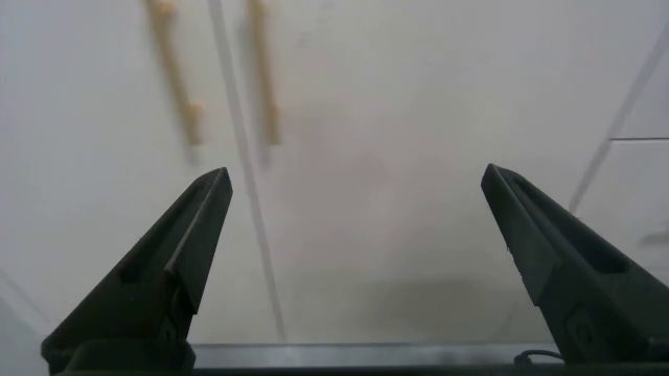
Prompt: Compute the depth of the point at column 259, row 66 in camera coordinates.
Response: 12.4 inches.

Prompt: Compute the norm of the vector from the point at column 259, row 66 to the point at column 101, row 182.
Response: 9.8 inches.

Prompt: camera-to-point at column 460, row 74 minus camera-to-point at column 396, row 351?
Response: -17.3 inches.

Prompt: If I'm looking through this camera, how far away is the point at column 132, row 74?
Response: 12.5 inches.

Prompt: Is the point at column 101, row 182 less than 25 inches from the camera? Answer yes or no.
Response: Yes.

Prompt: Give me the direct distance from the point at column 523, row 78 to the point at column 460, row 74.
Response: 2.5 inches.

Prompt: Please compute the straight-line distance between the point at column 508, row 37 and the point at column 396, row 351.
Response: 26.9 inches.

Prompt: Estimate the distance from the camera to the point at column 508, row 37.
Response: 11.8 inches.

